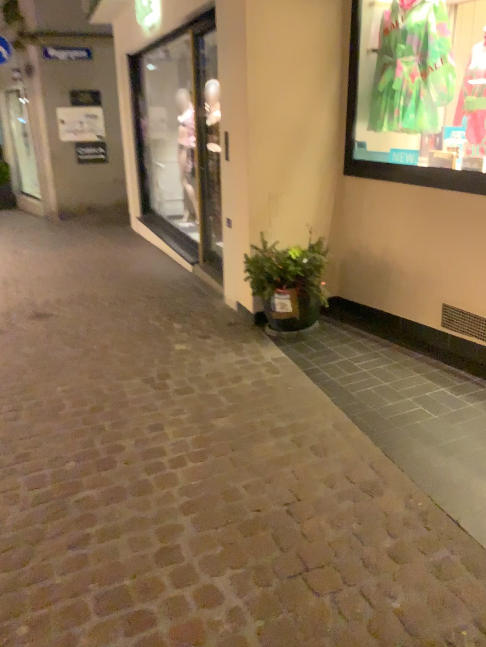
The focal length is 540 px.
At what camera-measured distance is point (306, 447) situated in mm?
2355

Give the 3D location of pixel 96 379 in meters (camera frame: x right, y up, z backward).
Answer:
(-0.86, -0.37, -3.18)

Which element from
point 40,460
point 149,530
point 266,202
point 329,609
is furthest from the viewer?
point 266,202

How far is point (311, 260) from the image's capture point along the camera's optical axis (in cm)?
346

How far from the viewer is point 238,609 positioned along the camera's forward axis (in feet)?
5.10

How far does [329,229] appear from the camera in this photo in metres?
3.95

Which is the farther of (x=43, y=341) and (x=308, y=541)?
(x=43, y=341)

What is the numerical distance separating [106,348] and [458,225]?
2324 mm

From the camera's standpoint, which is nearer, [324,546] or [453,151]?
[324,546]

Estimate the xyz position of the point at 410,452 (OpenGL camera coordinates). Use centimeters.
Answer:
(70, -57, -225)

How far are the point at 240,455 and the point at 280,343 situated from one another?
1312mm

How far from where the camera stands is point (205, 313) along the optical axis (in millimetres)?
4289

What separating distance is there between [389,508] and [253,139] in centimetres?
251

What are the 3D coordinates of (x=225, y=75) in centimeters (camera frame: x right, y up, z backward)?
(-11, 155, -346)

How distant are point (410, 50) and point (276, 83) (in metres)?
0.84

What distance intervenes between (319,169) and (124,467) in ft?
8.02

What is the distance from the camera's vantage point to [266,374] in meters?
3.11

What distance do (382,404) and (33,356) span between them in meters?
2.33

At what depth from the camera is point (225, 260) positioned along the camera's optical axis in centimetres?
399

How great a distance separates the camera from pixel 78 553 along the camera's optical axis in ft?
5.97

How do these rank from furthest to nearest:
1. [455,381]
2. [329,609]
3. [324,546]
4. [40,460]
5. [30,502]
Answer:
1. [455,381]
2. [40,460]
3. [30,502]
4. [324,546]
5. [329,609]

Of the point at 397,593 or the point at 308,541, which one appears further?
the point at 308,541

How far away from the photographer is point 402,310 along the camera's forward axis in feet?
11.4
